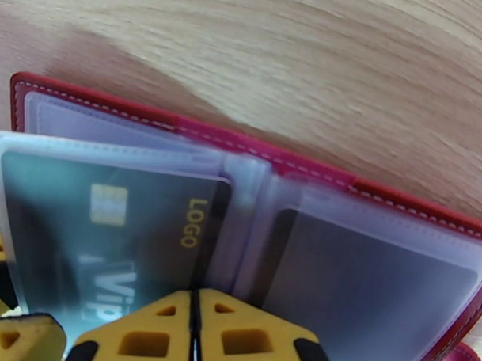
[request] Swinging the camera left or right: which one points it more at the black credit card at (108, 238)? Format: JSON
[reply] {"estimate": "left"}
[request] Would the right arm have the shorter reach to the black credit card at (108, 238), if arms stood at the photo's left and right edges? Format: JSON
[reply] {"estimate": "no"}
